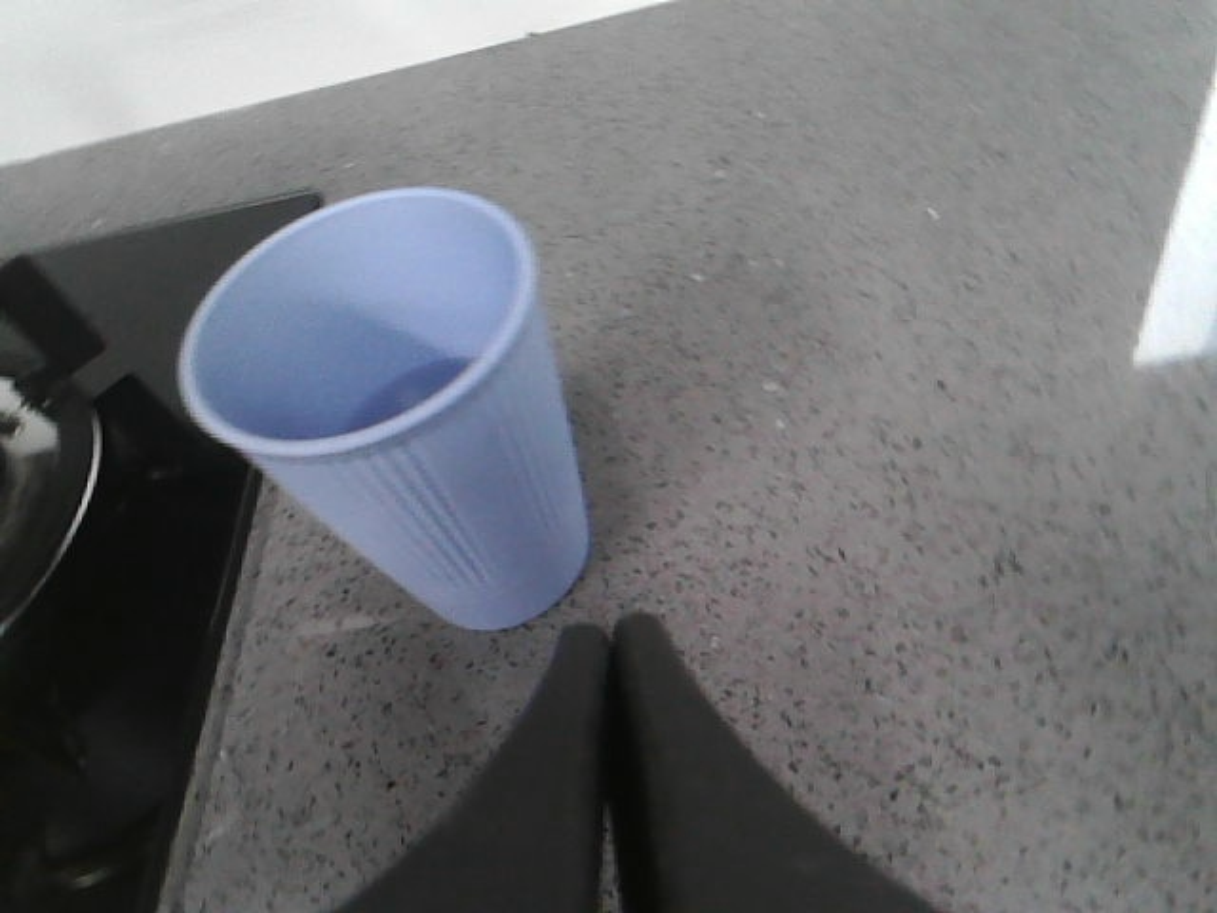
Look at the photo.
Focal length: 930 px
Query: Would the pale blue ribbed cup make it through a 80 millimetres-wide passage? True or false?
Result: False
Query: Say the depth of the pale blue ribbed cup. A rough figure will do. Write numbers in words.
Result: Two hundred fifty-nine millimetres
